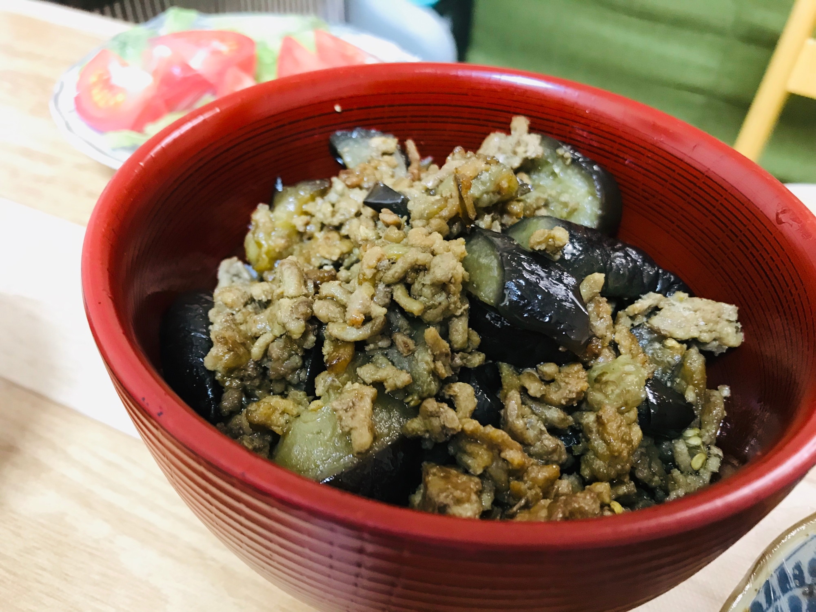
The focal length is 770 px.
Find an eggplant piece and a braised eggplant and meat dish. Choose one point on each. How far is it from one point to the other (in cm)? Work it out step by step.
Eggplant piece: at (603, 258), depth: about 14.7 cm
Braised eggplant and meat dish: at (457, 337), depth: about 13.2 cm
Gap in the image plane: about 3.2 cm
Depth gap = 14.7 - 13.2 = 1.5 cm
Total distance = sqrt(gap in the image plane^2 + depth gap^2) = sqrt(3.2^2 + 1.5^2) = 3.5 cm
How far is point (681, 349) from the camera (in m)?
0.146
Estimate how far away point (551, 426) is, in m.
0.135
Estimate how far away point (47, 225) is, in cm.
20.1
